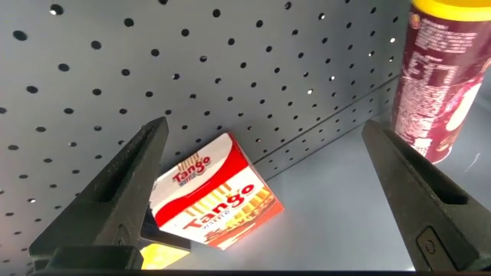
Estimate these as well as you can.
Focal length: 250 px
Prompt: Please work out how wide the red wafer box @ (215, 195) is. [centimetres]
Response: 10.0

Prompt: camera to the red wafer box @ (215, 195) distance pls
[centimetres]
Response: 22.9

